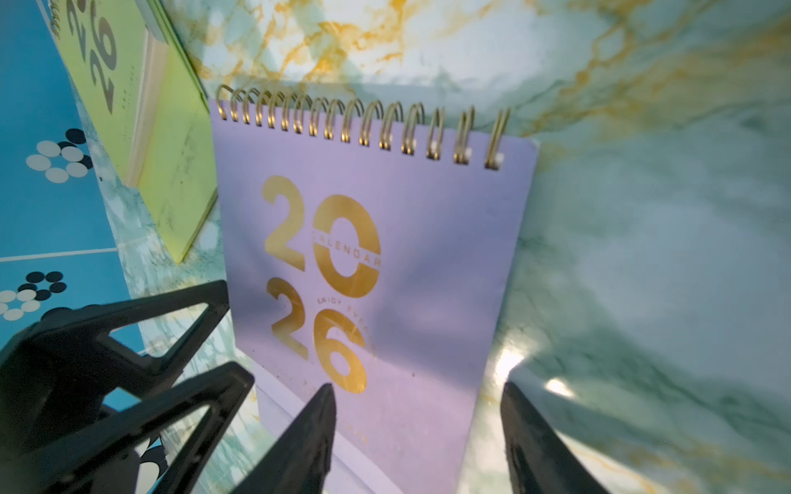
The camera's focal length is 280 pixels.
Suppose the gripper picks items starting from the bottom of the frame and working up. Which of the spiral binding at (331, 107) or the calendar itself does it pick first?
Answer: the calendar itself
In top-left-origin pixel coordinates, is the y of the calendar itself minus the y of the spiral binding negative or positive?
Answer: positive
